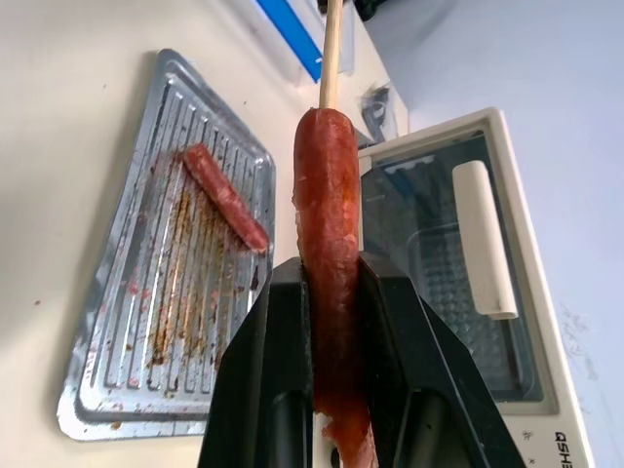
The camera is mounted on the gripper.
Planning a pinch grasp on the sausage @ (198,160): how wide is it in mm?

17 millimetres, roughly.

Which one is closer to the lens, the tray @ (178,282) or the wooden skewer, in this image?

The wooden skewer is closer.

